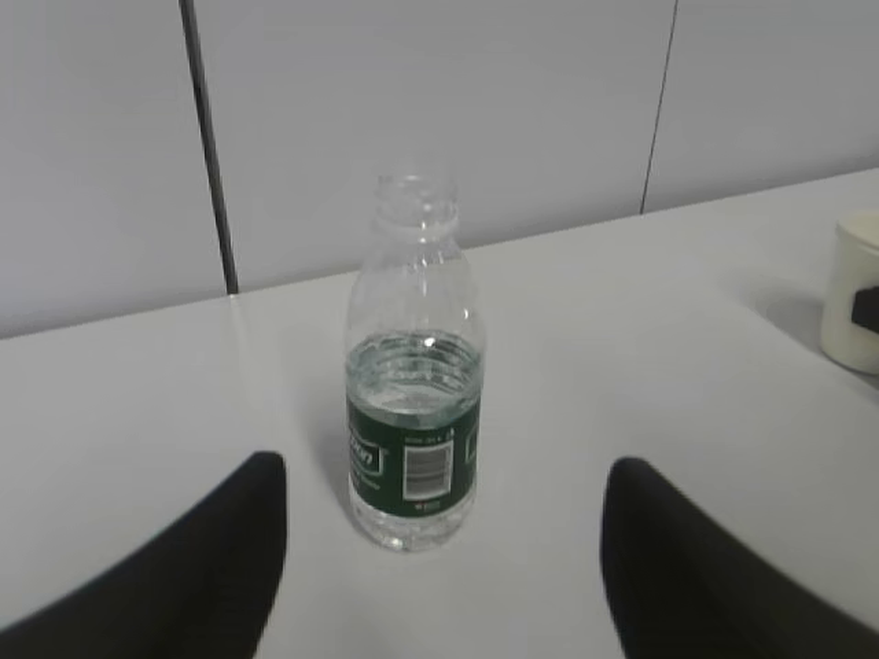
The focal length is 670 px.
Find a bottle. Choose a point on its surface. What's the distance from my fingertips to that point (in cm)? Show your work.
Where the fingertips would meet: at (452, 484), depth ≈ 12.0 cm
Bottle: at (416, 332), depth ≈ 26.4 cm
Forward = object depth - fingertip depth = 26.4 - 12.0 = 14.4 cm
Right of the fingertips ≈ -1.1 cm
Down from the fingertips ≈ -2.2 cm
Total distance = √(forward² + right² + down²) = √(14.4² + (-1.1)² + (-2.2)²) = 14.6 cm
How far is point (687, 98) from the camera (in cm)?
63.7
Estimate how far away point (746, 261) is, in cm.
57.4
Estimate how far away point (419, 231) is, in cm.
24.0
